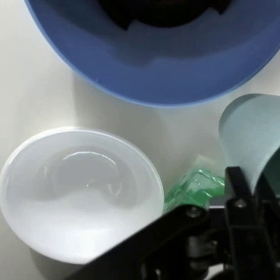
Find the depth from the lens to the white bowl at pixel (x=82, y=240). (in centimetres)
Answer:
roughly 32.4 cm
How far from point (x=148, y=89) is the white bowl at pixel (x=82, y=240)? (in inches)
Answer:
roughly 6.7 in
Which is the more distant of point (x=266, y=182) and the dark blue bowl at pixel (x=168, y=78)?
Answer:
the dark blue bowl at pixel (x=168, y=78)
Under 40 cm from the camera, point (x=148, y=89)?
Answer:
yep
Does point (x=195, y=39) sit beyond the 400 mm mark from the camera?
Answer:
nope
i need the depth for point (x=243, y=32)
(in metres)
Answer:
roughly 0.240 m
